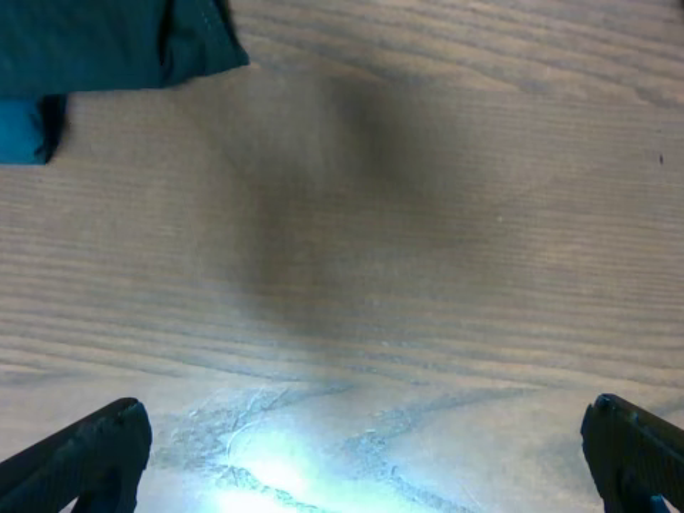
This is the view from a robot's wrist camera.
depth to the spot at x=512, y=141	11.0 in
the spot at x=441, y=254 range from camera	10.5 in
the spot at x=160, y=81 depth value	9.7 in
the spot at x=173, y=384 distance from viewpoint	9.8 in
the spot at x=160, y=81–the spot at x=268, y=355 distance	6.1 in
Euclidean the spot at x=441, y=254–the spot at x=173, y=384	6.4 in
